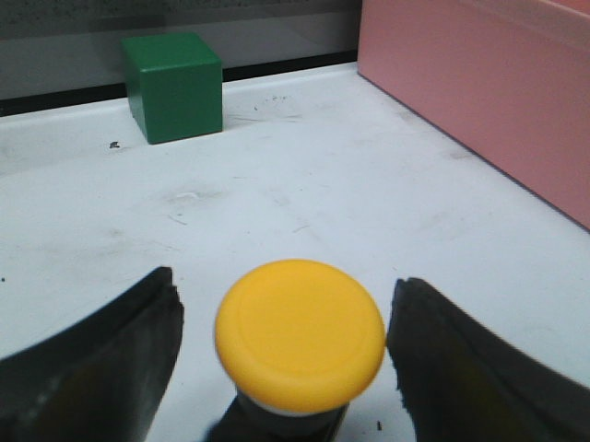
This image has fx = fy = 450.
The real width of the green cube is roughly 5.9 cm.
